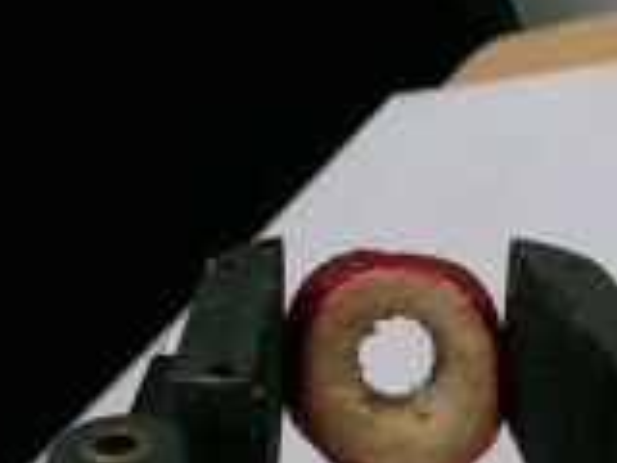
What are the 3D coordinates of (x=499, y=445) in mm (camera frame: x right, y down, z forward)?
(64, 71, 276)

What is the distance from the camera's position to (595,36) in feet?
1.78

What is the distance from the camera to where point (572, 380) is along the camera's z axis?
8.0 cm

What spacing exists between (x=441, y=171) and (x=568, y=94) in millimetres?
80

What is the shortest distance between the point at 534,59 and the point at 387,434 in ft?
1.72

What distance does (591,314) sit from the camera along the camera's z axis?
0.266 ft

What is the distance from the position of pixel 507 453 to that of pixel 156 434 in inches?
8.73

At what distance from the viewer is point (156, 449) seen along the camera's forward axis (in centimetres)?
6.9

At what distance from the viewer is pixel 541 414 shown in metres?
0.09

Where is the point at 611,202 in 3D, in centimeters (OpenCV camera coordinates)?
(12.6, -1.2, 34.6)

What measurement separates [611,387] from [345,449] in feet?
0.09

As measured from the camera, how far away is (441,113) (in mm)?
538

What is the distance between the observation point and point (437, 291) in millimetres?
87

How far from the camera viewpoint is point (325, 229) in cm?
50.7

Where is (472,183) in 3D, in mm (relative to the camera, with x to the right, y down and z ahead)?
(86, -25, 439)

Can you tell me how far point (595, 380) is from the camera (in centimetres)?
7.5
